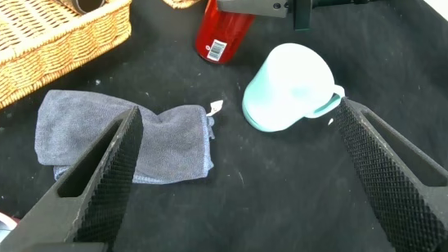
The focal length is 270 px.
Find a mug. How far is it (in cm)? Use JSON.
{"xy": [289, 88], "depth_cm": 27.6}
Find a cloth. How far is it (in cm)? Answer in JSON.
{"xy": [171, 146], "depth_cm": 25.3}
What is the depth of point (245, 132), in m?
0.335
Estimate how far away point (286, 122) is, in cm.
31.3
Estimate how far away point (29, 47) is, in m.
0.228
